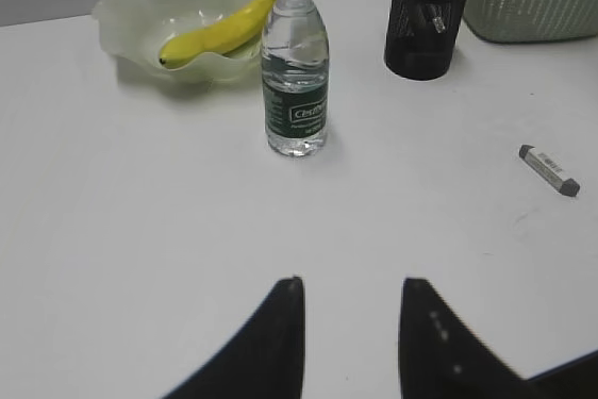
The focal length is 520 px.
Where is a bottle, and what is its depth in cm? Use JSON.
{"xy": [294, 34], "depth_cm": 41.0}
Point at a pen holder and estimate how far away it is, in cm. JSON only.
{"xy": [424, 23], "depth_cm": 54.0}
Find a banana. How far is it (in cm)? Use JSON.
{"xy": [228, 34], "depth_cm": 57.3}
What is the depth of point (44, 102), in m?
0.531
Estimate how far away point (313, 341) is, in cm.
37.6
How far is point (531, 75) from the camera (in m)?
0.608
